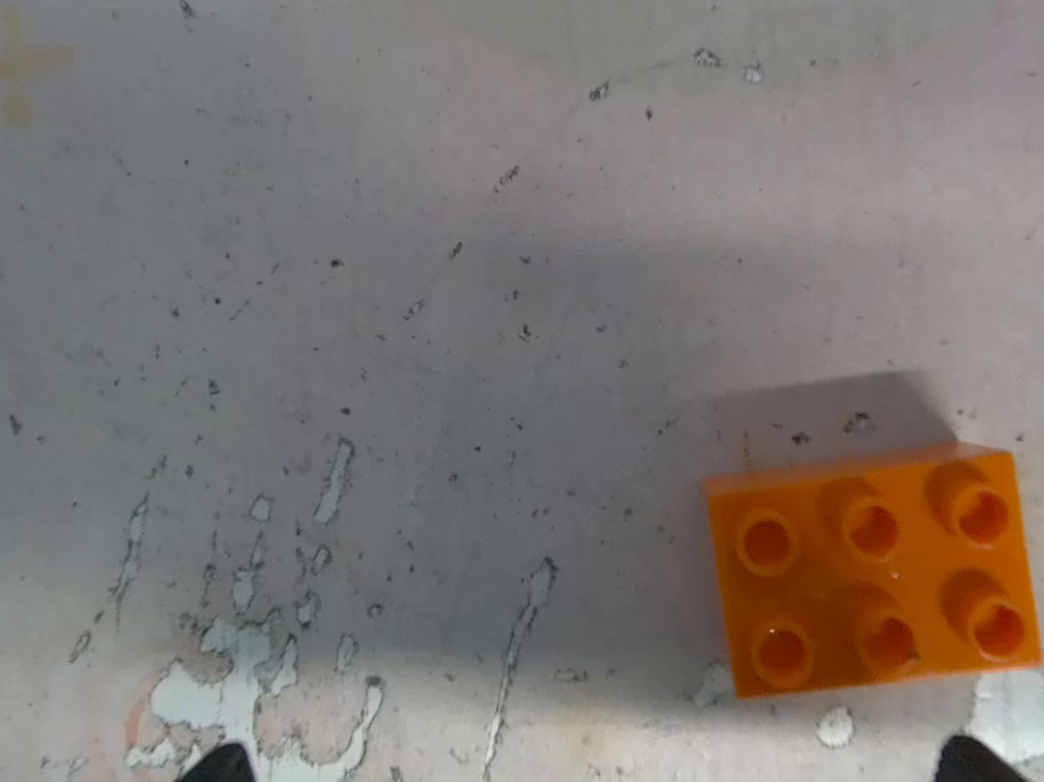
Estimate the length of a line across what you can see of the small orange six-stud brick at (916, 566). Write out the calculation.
Actual size ~ 4.7 cm
Edge pixels: (720, 592), (1027, 552)
Apparent size = sqrt((1027 - 720)**2 + (592 - 552)**2) = 310 px
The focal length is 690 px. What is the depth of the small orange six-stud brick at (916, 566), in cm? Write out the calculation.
Depth = focal length * actual size / apparent size = 690 * 4.7 / 310 = 10.5 cm
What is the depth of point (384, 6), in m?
0.137
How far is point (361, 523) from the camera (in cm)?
13.7
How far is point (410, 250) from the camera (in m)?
0.136
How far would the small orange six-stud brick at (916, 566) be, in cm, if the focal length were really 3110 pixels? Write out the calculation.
Depth = focal length * actual size / apparent size = 3110 * 4.7 / 310 = 47.2 cm
